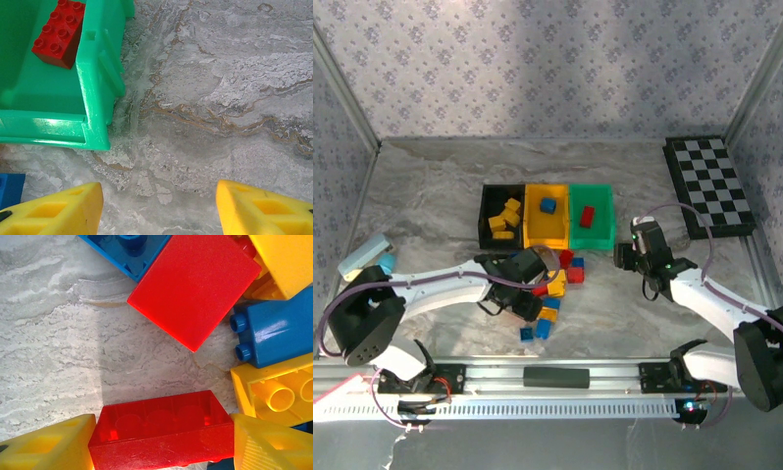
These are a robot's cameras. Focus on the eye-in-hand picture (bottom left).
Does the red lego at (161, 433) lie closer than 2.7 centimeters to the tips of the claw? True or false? True.
